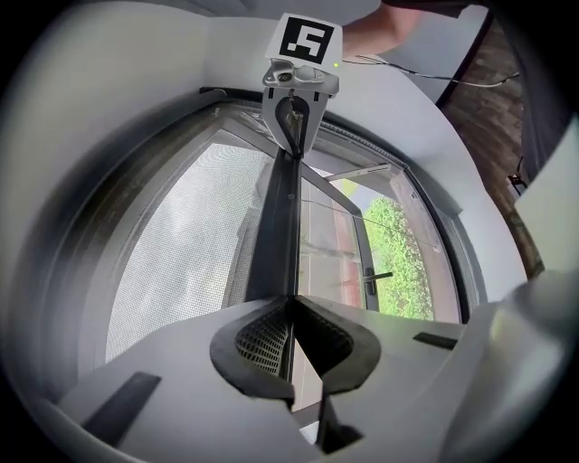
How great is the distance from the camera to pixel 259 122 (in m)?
0.397

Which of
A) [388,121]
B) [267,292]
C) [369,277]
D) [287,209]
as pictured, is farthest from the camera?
[369,277]

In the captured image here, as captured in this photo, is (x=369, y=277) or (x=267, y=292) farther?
(x=369, y=277)

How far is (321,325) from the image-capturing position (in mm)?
72

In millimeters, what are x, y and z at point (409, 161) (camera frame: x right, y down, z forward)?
(552, -319, 465)

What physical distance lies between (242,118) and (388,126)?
53.8 cm

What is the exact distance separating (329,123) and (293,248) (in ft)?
1.577

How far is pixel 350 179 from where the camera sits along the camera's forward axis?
22.91 inches

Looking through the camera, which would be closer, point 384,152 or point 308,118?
point 308,118

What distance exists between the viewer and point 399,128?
0.364m

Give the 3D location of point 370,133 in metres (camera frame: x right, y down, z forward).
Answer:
(0.313, -0.375, 0.413)

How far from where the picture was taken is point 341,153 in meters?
0.472

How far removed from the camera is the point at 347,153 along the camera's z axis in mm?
463

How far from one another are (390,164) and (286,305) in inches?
25.46

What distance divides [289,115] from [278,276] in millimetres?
228

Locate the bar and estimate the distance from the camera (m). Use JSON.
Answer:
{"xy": [281, 227], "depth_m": 0.128}

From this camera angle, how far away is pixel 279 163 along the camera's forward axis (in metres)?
0.156

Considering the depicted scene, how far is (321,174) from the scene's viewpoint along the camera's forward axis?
58.0 cm
